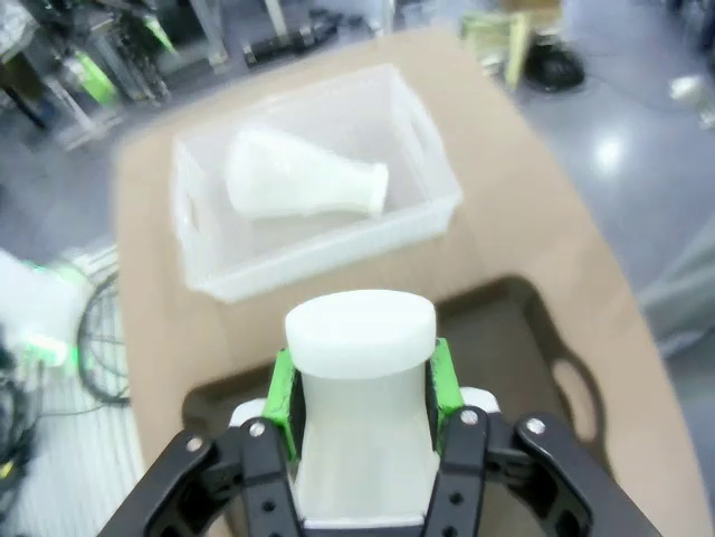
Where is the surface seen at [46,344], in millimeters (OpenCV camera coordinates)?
(-565, 118, 571)

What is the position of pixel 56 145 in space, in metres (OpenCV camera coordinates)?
(-2.017, -0.885, 2.059)

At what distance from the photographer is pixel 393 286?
432 mm

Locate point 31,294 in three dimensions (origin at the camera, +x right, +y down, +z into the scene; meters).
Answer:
(-0.568, 0.028, 0.539)

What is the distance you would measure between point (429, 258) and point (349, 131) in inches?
8.37

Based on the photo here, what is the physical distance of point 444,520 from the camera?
71 mm

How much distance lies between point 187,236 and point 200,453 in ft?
1.158

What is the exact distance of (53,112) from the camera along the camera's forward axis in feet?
7.202

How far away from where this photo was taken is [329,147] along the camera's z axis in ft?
1.686

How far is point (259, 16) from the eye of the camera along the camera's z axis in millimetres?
2191

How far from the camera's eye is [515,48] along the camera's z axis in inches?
56.02

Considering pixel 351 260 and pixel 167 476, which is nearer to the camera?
pixel 167 476

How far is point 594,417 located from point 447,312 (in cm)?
19.1

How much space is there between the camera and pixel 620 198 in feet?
4.565

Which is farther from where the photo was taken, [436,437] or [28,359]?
[28,359]

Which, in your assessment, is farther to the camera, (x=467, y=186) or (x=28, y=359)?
(x=28, y=359)

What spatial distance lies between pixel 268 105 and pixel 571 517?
0.492 metres

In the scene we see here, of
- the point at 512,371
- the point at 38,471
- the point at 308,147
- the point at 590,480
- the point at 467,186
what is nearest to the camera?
the point at 590,480

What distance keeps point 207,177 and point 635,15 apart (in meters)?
3.003

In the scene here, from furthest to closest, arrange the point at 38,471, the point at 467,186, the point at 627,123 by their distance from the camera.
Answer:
1. the point at 627,123
2. the point at 38,471
3. the point at 467,186

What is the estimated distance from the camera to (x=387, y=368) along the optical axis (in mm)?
114

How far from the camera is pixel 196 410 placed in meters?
0.388

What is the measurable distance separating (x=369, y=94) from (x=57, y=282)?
0.643m
